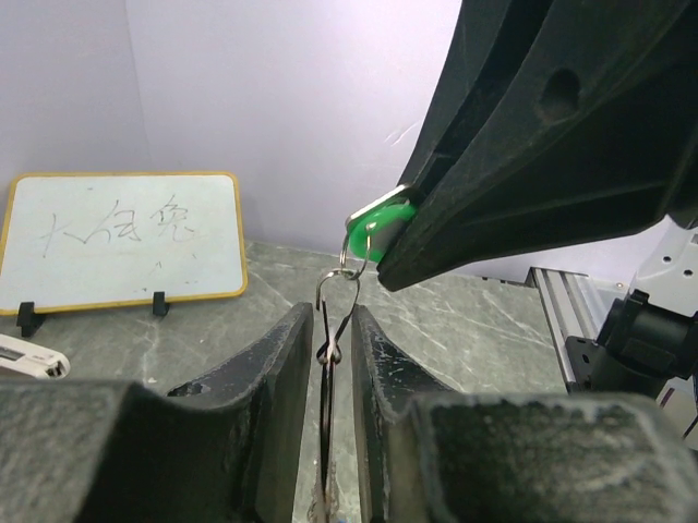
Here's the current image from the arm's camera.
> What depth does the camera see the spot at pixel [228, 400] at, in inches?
3
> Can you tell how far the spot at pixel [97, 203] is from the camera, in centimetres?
59
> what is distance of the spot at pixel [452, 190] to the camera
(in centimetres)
10
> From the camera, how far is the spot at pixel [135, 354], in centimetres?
49
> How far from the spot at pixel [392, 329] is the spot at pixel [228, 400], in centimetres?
50
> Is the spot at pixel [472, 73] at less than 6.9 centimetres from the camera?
no
